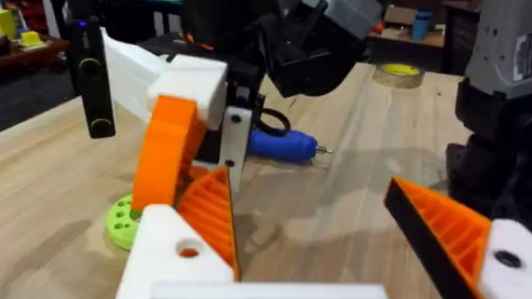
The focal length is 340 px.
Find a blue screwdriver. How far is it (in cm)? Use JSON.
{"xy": [294, 148], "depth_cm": 48.6}
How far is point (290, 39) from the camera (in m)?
0.293
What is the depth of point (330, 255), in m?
0.365
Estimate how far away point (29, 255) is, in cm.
36.5
